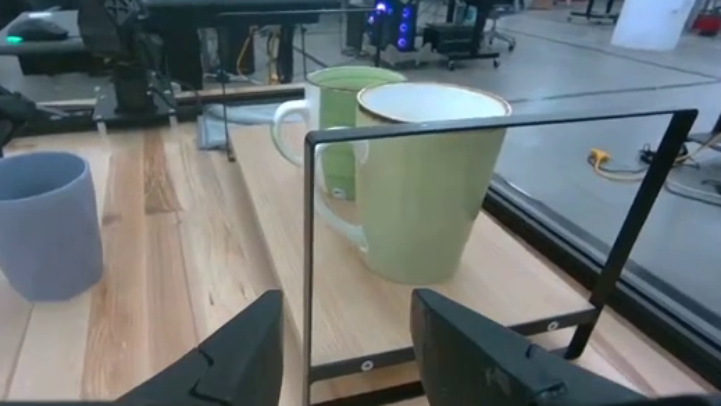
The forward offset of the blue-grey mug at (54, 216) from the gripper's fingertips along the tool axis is 8.3in.
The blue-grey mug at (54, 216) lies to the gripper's left.
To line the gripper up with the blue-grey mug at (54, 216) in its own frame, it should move 7.5in left and 2.0in down.
